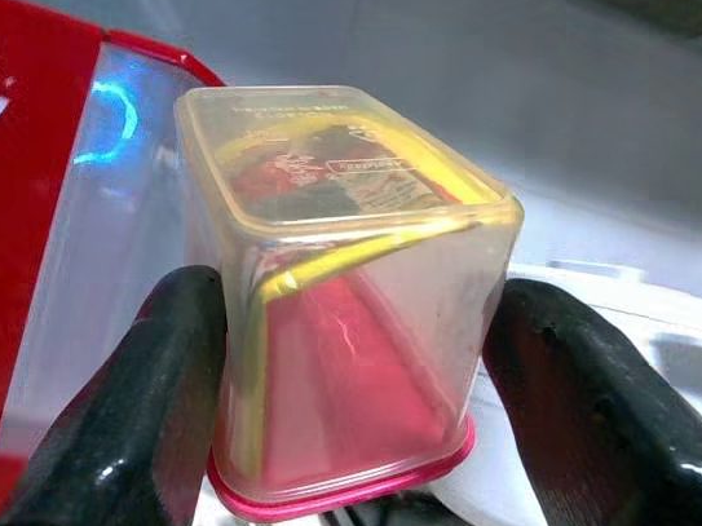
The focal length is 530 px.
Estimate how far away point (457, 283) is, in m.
0.086
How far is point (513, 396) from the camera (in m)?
0.086
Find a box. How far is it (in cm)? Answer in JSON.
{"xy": [360, 242], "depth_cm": 7.9}
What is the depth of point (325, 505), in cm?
10.0
